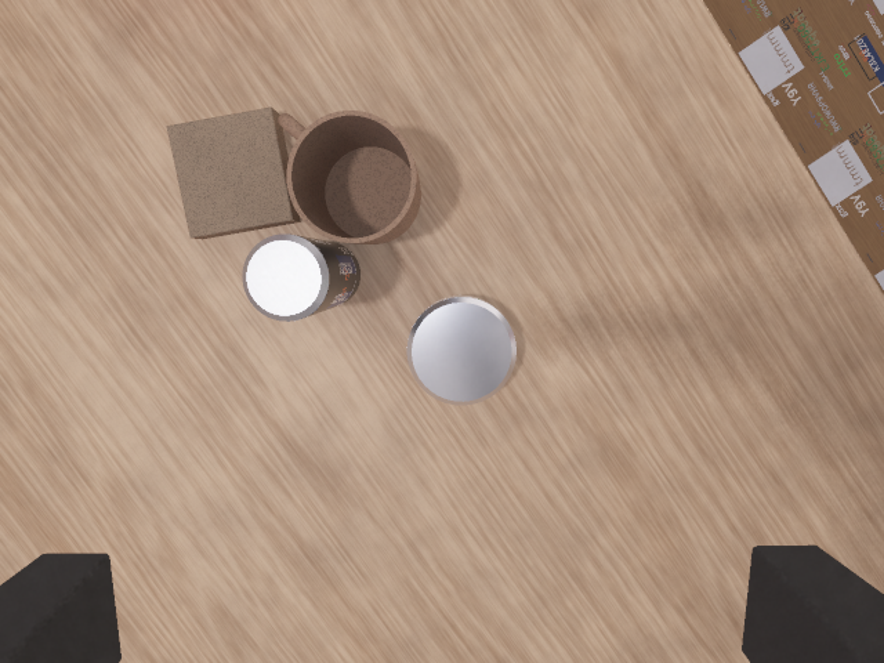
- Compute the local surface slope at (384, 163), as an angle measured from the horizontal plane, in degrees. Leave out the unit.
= 0
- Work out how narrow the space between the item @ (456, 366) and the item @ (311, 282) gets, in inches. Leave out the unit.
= 2
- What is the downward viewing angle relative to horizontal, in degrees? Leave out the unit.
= 84
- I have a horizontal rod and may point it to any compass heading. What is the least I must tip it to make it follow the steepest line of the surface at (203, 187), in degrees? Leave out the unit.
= 0
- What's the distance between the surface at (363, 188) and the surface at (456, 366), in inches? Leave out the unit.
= 6
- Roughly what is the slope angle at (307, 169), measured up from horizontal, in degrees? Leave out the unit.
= 89
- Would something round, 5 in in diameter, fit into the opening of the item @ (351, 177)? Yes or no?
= no
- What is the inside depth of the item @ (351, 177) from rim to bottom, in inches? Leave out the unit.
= 4
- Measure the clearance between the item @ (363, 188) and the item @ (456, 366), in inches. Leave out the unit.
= 2
